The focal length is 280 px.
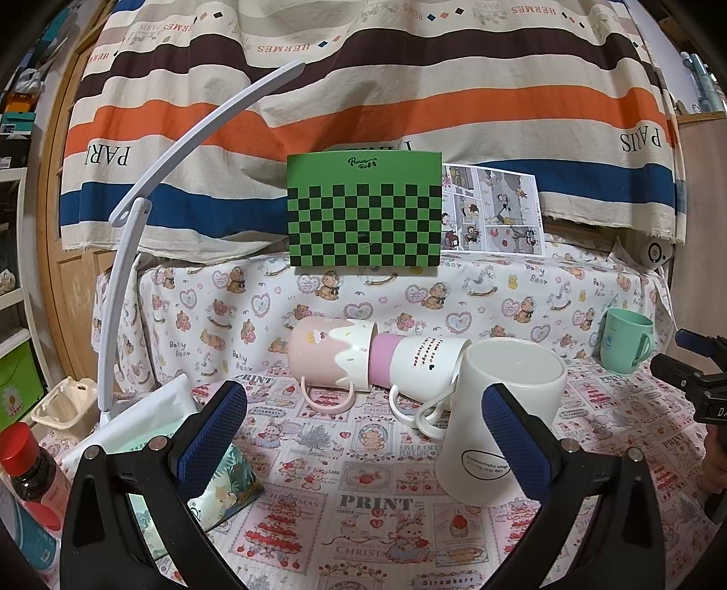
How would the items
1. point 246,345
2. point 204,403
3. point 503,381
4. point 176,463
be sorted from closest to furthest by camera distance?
1. point 176,463
2. point 503,381
3. point 204,403
4. point 246,345

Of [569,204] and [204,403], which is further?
[569,204]

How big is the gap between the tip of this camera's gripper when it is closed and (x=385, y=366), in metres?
0.167

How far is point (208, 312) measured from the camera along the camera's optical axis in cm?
36.5

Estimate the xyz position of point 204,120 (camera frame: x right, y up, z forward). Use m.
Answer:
(-0.133, 0.155, 0.171)

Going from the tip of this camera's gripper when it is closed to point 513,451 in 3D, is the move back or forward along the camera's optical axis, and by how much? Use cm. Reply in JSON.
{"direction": "back", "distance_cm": 5.7}

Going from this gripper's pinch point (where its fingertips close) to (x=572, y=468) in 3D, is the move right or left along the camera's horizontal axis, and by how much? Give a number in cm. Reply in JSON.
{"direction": "right", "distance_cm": 5.8}

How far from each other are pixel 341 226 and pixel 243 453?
253mm

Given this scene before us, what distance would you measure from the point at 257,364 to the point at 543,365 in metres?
0.338

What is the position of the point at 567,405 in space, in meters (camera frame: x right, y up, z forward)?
(0.247, -0.123, 0.252)

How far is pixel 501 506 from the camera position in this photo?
0.487 ft

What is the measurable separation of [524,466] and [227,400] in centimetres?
10.3

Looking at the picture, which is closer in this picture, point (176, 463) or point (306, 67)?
point (176, 463)

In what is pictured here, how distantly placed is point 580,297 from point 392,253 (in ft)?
0.968

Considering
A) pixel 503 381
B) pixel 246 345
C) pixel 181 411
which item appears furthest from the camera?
pixel 246 345

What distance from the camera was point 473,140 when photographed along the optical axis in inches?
15.33

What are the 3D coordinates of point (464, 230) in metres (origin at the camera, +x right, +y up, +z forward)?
(0.161, 0.114, 0.409)

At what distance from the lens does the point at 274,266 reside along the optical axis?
343 millimetres

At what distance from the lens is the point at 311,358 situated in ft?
0.948

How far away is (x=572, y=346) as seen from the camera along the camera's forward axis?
1.148 ft

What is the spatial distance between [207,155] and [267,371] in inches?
12.18

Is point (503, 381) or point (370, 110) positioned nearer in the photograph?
point (503, 381)

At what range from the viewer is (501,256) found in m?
0.386

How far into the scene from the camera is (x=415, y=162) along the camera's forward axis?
0.271 m

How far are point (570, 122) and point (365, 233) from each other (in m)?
0.413

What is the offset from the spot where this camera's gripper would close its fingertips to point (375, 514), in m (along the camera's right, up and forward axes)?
(0.010, -0.116, 0.027)

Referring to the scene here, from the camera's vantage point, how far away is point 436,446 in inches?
8.88
